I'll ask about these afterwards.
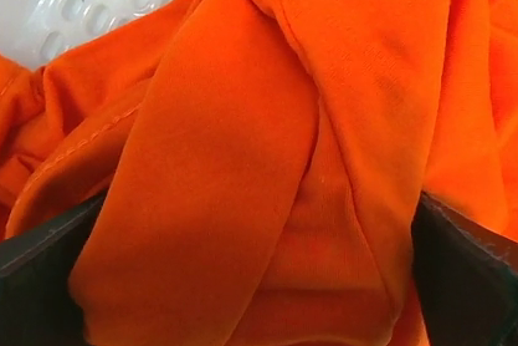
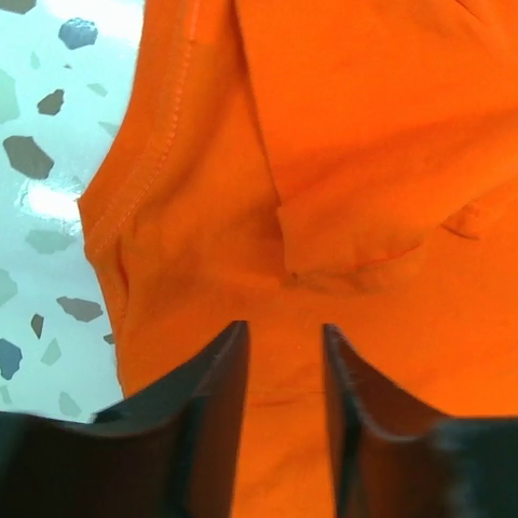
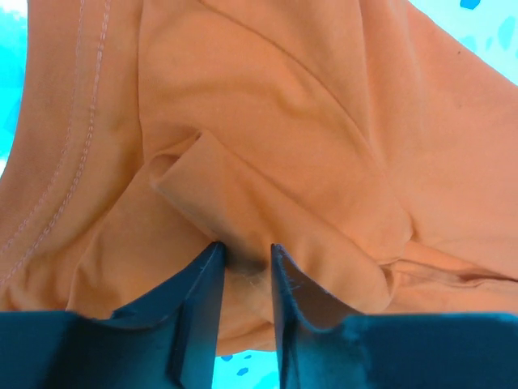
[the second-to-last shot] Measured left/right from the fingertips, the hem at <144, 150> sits 6 centimetres to the left.
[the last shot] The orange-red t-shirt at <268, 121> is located 7 centimetres from the end effector's fingertips.
